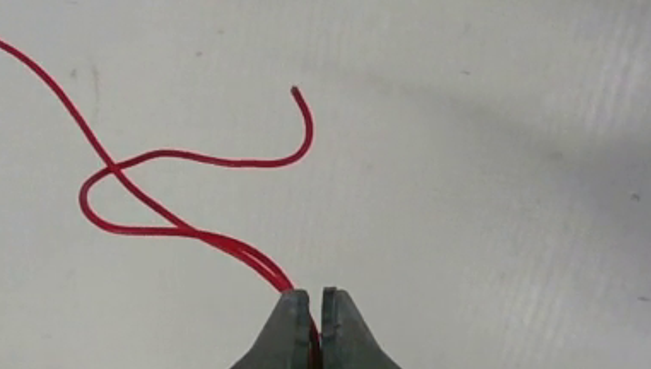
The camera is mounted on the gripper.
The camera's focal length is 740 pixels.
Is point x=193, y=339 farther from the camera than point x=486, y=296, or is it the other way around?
I think point x=193, y=339.
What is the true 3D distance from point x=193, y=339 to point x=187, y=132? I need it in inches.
It comes to 4.2 inches.
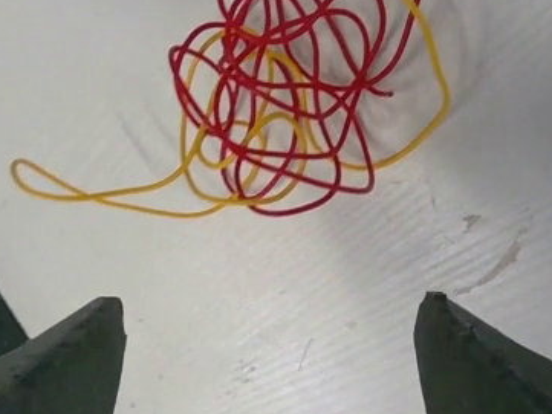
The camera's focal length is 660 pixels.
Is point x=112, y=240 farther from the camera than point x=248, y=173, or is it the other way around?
I think point x=112, y=240.
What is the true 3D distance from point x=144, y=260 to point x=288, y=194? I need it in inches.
It comes to 3.2 inches.
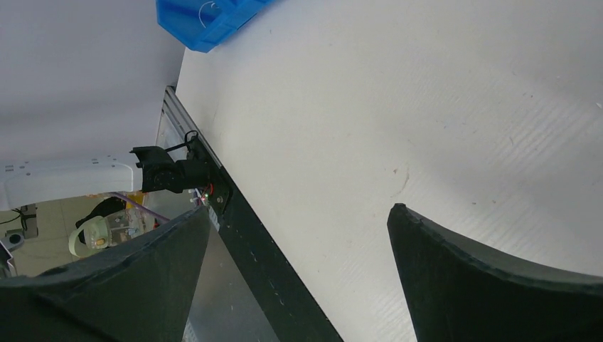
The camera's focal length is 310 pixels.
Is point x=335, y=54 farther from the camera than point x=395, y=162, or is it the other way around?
I think point x=335, y=54.
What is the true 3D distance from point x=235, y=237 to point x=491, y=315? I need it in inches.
It comes to 22.6 inches.
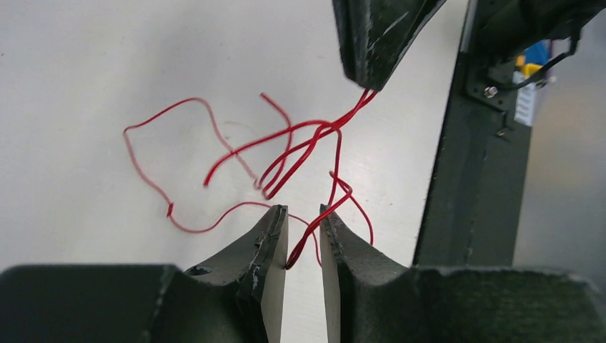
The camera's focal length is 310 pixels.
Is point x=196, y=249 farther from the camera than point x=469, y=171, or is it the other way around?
I think point x=469, y=171.
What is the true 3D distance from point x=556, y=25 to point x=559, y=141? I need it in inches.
It comes to 6.8 inches.
